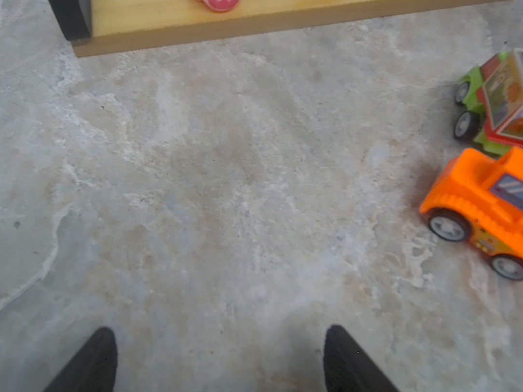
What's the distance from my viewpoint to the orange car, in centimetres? Close to 11.2 centimeters.
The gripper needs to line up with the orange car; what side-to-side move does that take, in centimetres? That's 9.3 centimeters right.
